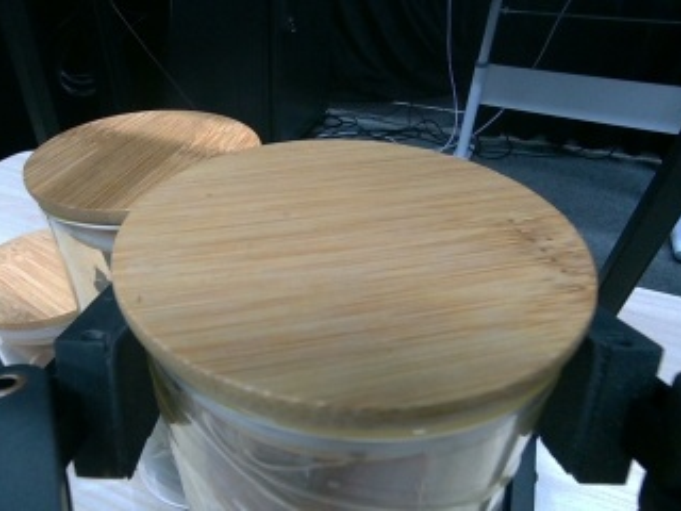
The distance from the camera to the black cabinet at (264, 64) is 151.4 cm.
